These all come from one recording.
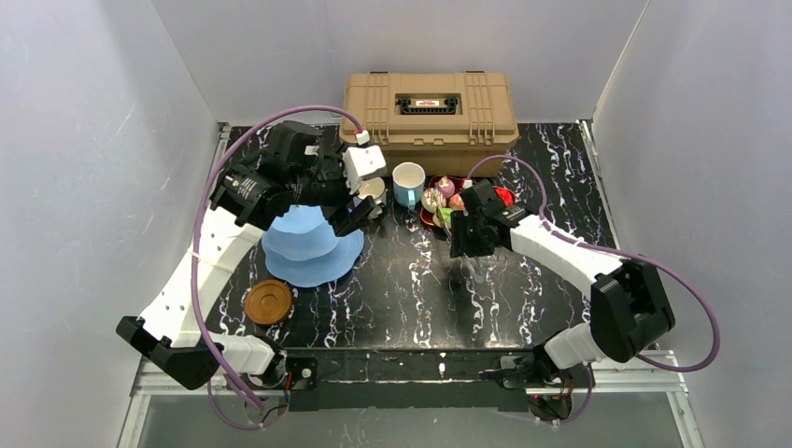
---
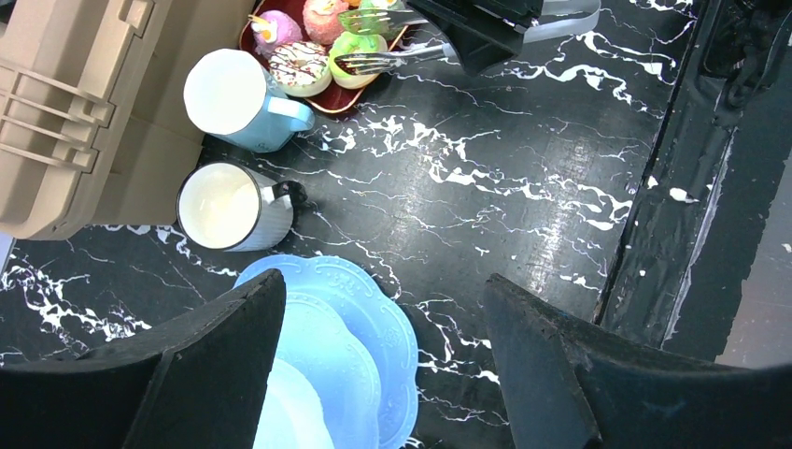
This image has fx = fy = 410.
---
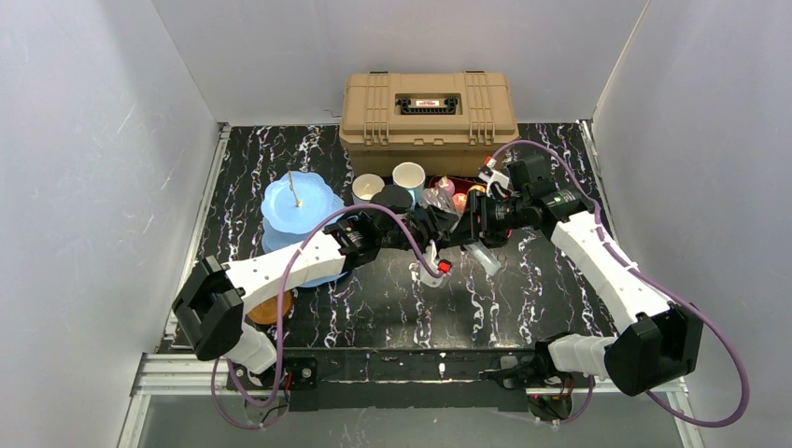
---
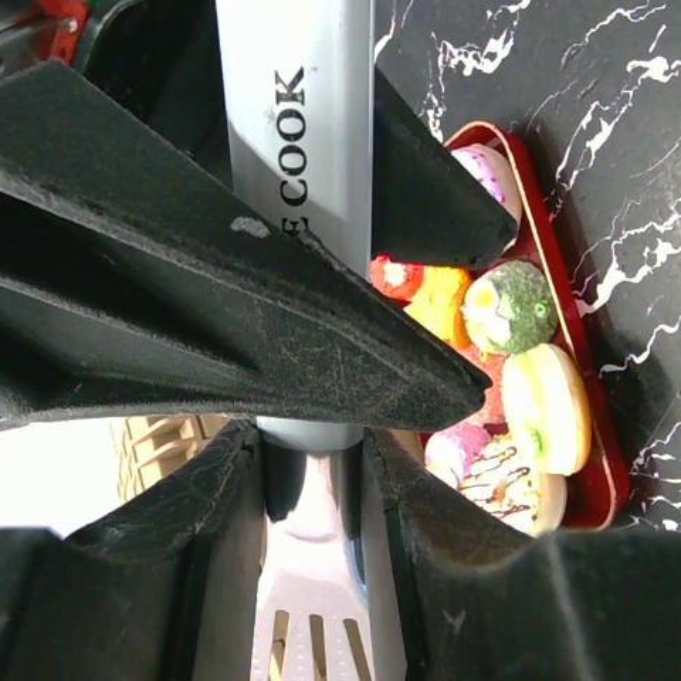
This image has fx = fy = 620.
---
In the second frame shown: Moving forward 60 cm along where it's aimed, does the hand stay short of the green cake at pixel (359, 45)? No
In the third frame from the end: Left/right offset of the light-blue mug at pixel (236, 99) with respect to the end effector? 14.1 cm left
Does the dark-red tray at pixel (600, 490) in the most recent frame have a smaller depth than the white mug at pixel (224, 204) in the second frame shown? Yes
